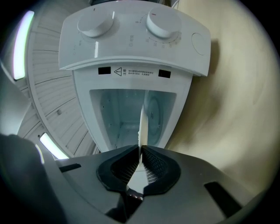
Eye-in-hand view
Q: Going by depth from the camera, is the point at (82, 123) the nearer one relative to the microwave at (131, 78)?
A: No
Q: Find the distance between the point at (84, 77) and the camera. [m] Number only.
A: 0.087
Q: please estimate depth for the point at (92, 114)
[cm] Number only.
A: 12.5
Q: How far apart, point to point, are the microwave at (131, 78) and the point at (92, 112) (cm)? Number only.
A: 10.6
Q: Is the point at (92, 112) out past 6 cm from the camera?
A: Yes
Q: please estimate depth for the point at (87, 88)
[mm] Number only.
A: 98
